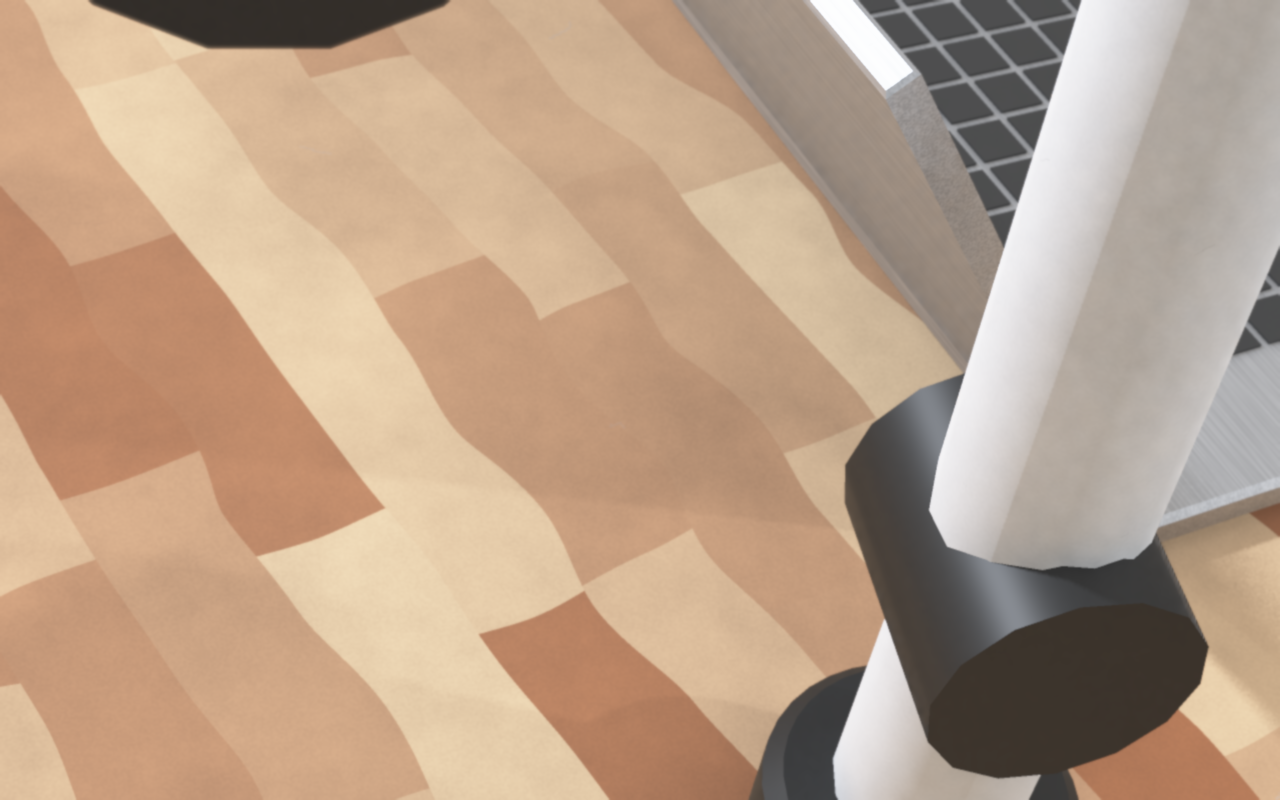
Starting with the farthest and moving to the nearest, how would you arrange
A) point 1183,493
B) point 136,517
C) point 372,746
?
point 1183,493, point 136,517, point 372,746

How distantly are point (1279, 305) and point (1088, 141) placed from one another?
0.334 meters

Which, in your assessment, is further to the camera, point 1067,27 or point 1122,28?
point 1067,27

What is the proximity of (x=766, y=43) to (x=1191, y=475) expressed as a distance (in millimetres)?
168

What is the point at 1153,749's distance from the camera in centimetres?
56.1

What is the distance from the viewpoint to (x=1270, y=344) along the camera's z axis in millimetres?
653

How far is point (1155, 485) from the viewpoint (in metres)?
0.401

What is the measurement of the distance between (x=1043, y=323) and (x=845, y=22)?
82mm

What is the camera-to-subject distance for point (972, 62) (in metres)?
0.725

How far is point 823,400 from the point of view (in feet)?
2.060

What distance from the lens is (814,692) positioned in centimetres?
51.4

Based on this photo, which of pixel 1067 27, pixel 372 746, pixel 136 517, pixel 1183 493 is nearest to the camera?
pixel 372 746

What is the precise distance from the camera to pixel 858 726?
479 millimetres

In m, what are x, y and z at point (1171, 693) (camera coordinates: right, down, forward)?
(0.102, 0.056, 0.434)

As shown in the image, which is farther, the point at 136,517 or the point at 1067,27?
the point at 1067,27

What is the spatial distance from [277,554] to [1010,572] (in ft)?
0.709

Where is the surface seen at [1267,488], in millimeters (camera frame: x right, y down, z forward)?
(171, 24, 614)

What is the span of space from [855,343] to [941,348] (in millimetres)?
25

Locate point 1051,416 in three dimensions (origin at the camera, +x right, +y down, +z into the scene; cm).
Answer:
(7.1, 0.3, 38.8)

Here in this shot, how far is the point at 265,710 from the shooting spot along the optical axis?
0.529m

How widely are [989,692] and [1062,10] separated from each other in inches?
15.24

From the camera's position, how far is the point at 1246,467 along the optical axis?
61.7 centimetres
